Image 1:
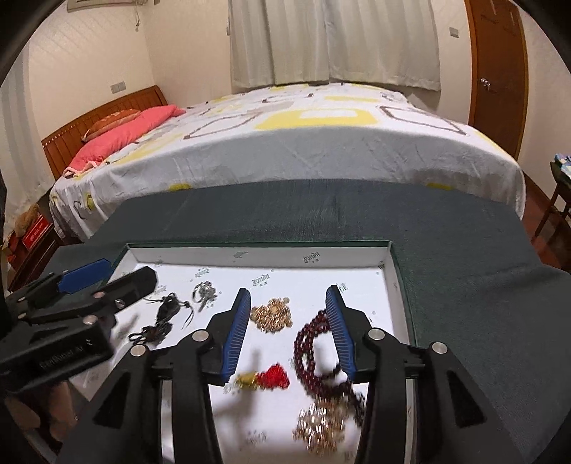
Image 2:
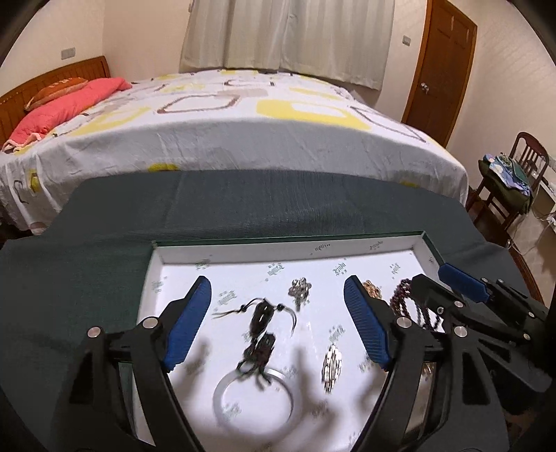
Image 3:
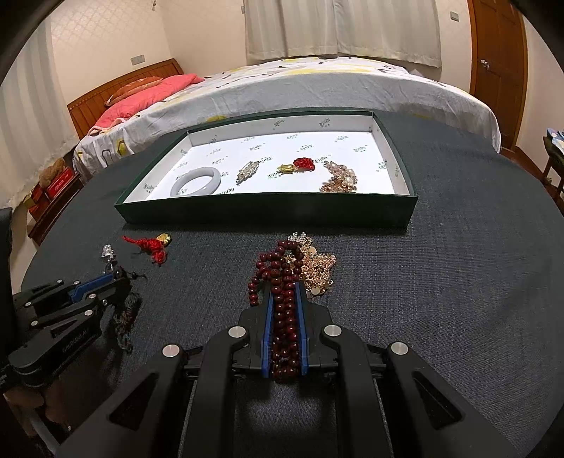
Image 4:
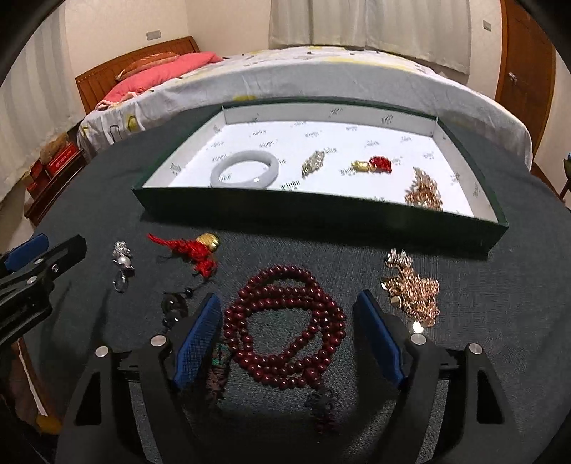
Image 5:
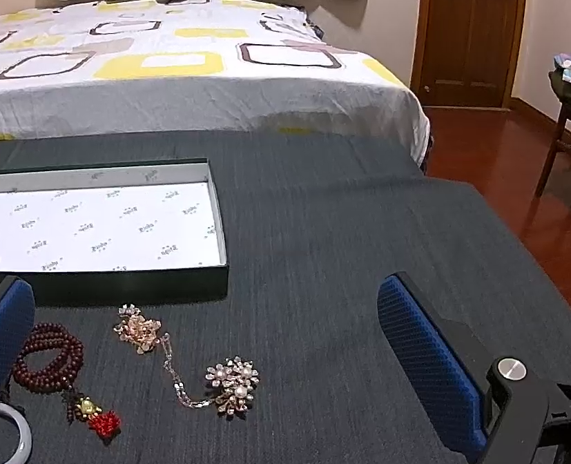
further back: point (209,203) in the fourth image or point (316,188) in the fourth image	point (316,188) in the fourth image
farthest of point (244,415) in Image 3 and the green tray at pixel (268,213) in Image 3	the green tray at pixel (268,213) in Image 3
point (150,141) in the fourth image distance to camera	33.8 centimetres
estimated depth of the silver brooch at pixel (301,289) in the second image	20.9 centimetres
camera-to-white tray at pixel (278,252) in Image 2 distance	22.3 centimetres
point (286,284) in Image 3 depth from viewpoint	12.0 centimetres
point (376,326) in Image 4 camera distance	8.5 centimetres
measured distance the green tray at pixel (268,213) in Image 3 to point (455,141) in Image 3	37.4 centimetres
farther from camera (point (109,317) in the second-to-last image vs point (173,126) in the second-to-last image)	point (173,126) in the second-to-last image
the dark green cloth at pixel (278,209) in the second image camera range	32.2 centimetres
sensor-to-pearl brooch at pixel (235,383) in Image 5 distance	30.7 centimetres
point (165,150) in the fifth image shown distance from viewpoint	66.0 centimetres
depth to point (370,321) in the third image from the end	12.2 centimetres
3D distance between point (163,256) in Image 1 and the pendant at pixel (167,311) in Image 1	8.3 centimetres
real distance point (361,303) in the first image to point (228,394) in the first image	14.0 centimetres
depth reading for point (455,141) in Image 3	27.5 centimetres
